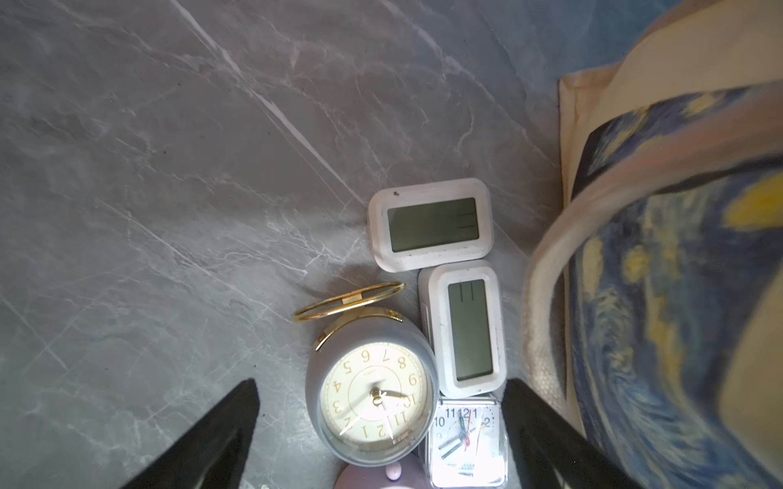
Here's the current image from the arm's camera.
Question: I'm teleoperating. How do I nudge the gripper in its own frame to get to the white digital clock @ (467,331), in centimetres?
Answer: 6.0 centimetres right / 5.4 centimetres down / 8.4 centimetres forward

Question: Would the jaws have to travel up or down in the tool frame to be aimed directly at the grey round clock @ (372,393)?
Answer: down

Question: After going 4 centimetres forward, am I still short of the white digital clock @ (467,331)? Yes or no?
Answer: yes

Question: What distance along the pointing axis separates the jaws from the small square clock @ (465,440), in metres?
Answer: 0.054 metres

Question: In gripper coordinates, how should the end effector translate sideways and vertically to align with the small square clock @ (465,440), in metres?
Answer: 0.060 metres right / 0.125 metres down

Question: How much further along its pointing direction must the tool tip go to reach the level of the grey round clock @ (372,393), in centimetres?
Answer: 5.0 centimetres

